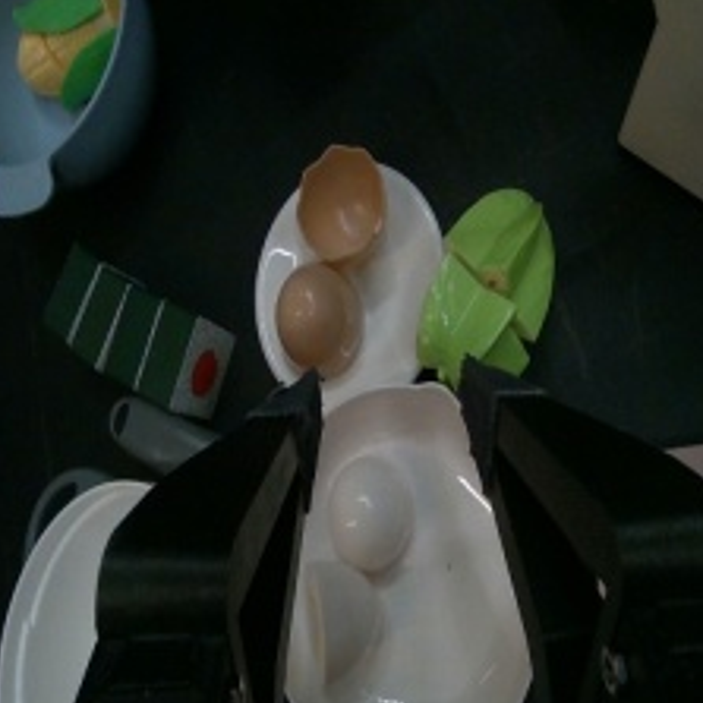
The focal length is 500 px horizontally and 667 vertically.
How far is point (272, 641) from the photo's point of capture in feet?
0.347

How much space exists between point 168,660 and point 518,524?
0.079m

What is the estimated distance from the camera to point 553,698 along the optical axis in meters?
0.101

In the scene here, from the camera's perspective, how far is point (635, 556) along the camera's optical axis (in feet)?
0.230

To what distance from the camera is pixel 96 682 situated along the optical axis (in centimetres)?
7.2

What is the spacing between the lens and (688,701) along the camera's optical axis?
0.064m

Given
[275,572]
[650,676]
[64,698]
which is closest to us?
[650,676]

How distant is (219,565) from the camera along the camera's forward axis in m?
0.075

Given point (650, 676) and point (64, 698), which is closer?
point (650, 676)

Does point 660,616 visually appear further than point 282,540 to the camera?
No

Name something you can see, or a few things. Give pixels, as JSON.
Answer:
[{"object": "green striped block", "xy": [140, 335]}, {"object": "white plate", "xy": [408, 260]}, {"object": "blue bowl", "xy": [58, 58]}]

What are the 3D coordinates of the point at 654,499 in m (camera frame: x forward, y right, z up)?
(0.076, 0.048, -0.017)

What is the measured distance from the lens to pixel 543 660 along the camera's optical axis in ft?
0.337

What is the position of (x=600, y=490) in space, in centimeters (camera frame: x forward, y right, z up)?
(8.0, 4.1, -1.7)

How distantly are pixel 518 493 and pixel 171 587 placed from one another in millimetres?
81

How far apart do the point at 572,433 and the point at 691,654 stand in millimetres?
35

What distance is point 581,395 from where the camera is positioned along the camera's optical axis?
9.33 inches

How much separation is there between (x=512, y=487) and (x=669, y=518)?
0.050 meters
